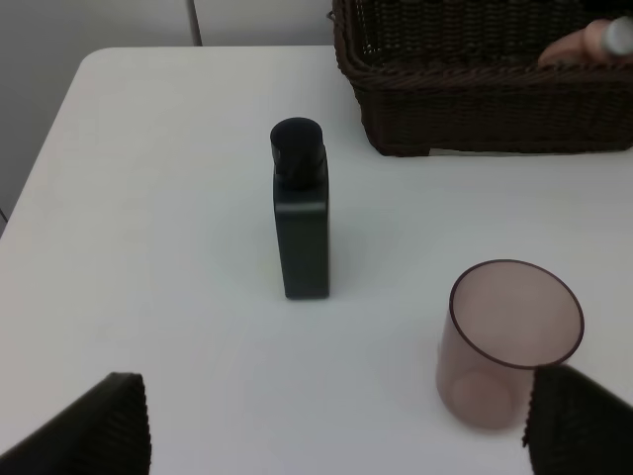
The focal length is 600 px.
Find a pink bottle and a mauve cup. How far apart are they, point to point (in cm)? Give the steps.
Pink bottle: at (605, 42), depth ≈ 47.7 cm
Mauve cup: at (515, 321), depth ≈ 35.2 cm
Difference across the image ≈ 23.1 cm
Depth difference = 47.7 - 35.2 = 12.5 cm
Straight-line distance = √(difference across the image² + depth difference²) = √(23.1² + 12.5²) = 26.3 cm
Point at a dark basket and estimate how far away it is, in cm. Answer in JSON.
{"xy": [445, 74], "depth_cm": 44.8}
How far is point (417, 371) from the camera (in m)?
0.399
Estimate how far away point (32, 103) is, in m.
0.735
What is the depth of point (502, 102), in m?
0.470
